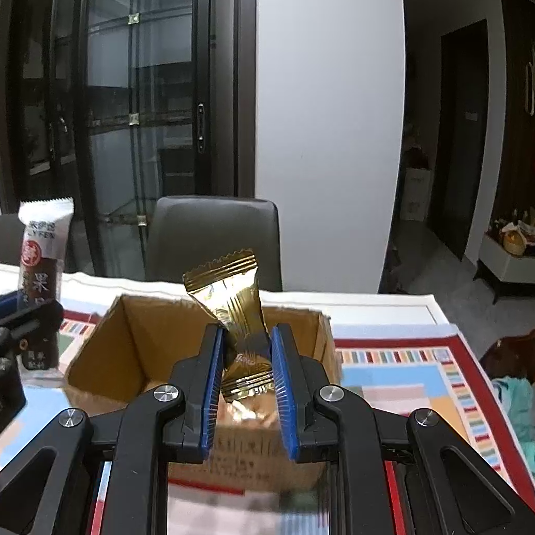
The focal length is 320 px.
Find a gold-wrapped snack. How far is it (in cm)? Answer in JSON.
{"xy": [223, 286], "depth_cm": 11.9}
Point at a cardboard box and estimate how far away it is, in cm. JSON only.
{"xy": [131, 354], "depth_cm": 36.7}
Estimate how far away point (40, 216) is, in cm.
14.5
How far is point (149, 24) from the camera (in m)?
1.154
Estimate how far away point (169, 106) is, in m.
1.313
